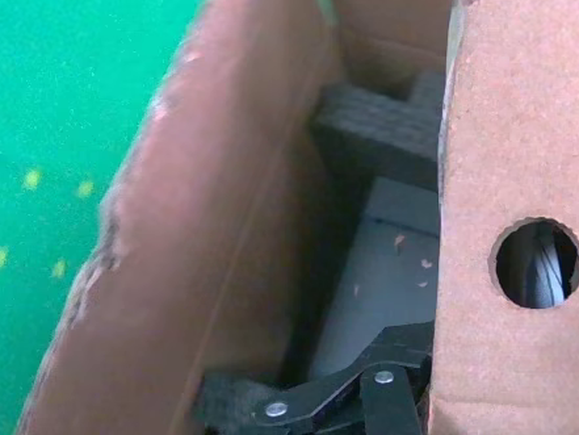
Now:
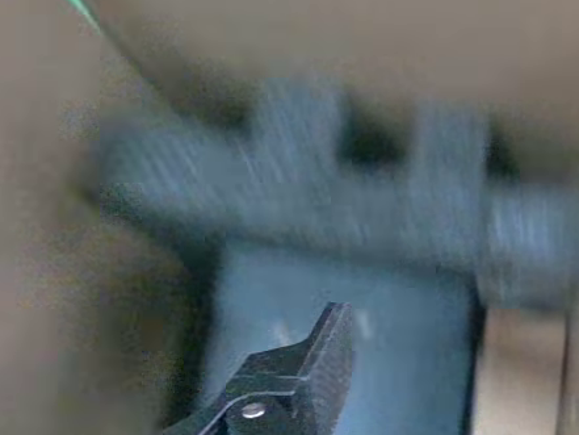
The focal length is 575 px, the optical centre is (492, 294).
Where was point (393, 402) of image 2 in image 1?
hidden
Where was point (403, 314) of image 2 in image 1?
hidden
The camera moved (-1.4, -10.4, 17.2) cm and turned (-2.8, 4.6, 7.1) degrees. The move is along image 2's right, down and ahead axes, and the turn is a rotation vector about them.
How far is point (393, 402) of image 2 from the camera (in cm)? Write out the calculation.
Same point in image 1: hidden, so can't triangulate
Depth ≈ 36.6 cm
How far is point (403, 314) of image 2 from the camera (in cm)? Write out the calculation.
Same point in image 1: hidden, so can't triangulate
Depth ≈ 36.6 cm
